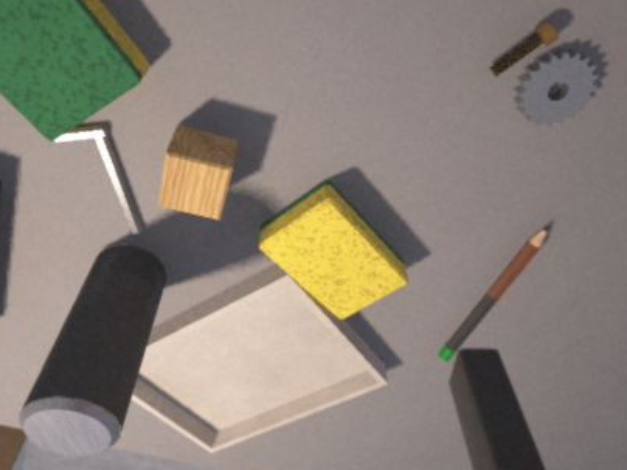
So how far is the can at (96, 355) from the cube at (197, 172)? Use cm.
Approx. 12 cm.
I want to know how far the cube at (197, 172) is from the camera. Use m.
Approx. 0.28 m.
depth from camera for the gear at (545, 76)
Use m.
Approx. 0.28 m.
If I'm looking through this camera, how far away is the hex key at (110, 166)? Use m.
Approx. 0.31 m.
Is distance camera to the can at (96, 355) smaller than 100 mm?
No.
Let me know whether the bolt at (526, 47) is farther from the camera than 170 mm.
Yes.
